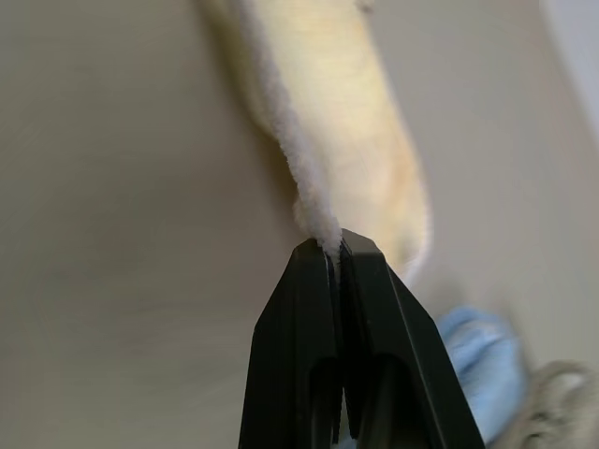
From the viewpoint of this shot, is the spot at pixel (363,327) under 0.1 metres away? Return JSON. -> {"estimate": true}
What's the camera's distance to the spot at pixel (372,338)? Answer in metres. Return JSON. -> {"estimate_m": 0.060}
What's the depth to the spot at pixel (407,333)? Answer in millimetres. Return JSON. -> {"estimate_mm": 62}
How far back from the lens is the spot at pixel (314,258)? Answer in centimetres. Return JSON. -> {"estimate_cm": 7.6}
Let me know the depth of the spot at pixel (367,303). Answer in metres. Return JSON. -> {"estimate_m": 0.065}
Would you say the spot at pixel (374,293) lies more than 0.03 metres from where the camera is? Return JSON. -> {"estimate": true}
